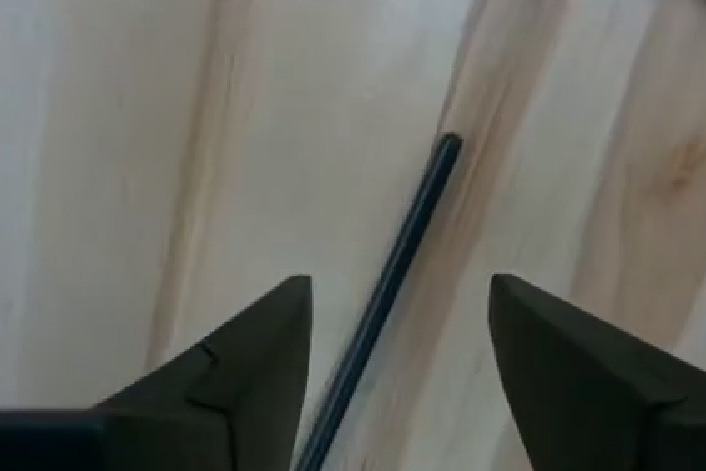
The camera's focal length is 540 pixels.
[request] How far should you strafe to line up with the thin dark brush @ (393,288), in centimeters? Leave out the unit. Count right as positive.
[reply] -0.1
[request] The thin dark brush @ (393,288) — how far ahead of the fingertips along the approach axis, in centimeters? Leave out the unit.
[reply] 2.0
